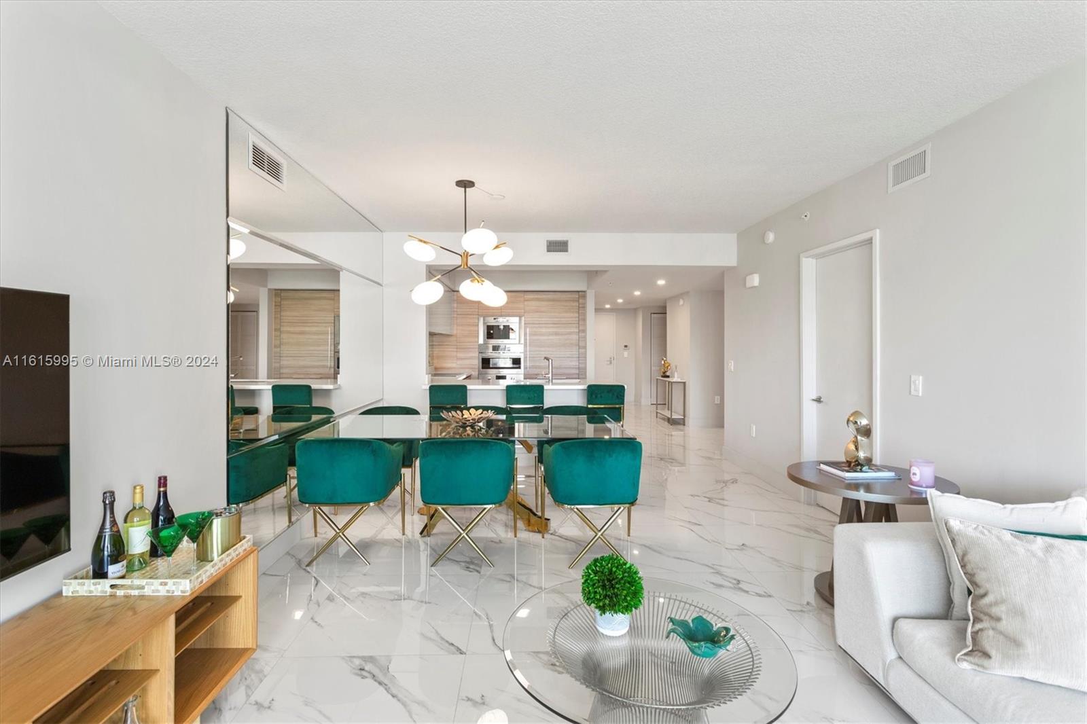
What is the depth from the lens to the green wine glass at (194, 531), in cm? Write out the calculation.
Edges: (210, 510), (192, 543)
Actual size across the view ~ 14.3 cm
Apparent size = sqrt((210 - 192)**2 + (543 - 510)**2) = 38 px
Focal length ~ 520 px
Distance from the camera = focal length * actual size / apparent size = 520 * 14.3 / 38 = 195.7 cm
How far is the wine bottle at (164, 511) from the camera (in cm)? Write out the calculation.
Edges: (163, 475), (162, 556)
Actual size across the view ~ 33.3 cm
Apparent size = sqrt((163 - 162)**2 + (556 - 475)**2) = 81 px
Distance from the camera = focal length * actual size / apparent size = 520 * 33.3 / 81 = 213.8 cm
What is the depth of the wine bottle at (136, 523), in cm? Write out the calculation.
Edges: (136, 484), (136, 571)
Actual size across the view ~ 30.9 cm
Apparent size = 571 - 484 = 87 px
Distance from the camera = focal length * actual size / apparent size = 520 * 30.9 / 87 = 184.7 cm
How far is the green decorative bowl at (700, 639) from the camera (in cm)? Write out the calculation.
Edges: (668, 618), (732, 643)
Actual size across the view ~ 20.8 cm
Apparent size = sqrt((732 - 668)**2 + (643 - 618)**2) = 69 px
Distance from the camera = focal length * actual size / apparent size = 520 * 20.8 / 69 = 156.8 cm
